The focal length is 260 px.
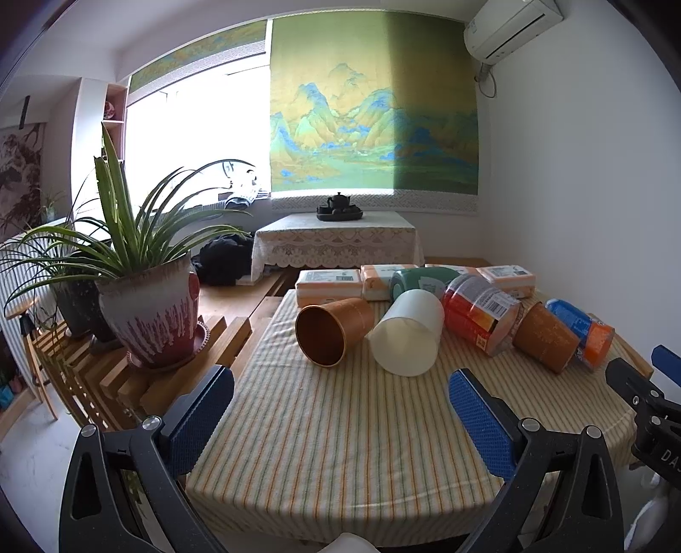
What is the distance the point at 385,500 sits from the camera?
5.73 inches

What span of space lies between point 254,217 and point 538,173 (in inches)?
73.07

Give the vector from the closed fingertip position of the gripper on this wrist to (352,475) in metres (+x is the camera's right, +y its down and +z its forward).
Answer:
(0.009, 0.112, 0.038)

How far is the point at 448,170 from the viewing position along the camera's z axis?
157.4cm

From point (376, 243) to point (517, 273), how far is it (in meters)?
0.714

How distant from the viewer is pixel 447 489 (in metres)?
0.147

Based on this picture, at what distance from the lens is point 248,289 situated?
1320 mm

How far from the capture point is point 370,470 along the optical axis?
0.568 ft

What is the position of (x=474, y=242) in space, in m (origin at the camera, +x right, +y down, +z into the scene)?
(0.996, -0.357, 1.758)

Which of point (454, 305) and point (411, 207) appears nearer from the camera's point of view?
point (454, 305)

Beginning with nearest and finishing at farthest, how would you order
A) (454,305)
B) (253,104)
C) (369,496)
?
(369,496), (454,305), (253,104)

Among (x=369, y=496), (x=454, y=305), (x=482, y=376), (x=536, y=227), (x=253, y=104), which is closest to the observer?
(x=369, y=496)

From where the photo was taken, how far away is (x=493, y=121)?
4.357ft

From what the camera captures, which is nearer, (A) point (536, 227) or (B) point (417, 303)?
(B) point (417, 303)

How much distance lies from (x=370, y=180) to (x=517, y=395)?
5.451ft

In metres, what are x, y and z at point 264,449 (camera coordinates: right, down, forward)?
(-0.067, 0.139, 0.190)

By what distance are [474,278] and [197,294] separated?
0.383 m

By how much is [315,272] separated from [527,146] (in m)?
1.458

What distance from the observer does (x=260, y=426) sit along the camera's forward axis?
21.5 centimetres

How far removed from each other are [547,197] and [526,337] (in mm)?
1185

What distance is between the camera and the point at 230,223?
70.41 inches

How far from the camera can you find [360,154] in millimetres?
1583

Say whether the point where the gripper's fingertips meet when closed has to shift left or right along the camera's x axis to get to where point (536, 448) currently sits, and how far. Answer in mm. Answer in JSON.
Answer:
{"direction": "right", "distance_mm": 55}

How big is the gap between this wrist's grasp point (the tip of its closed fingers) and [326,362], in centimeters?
18.2

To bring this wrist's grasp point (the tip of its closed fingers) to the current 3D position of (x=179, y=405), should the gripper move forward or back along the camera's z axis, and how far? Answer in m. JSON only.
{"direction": "back", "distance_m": 0.059}

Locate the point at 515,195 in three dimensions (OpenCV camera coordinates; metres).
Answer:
(1.063, -0.582, 1.269)
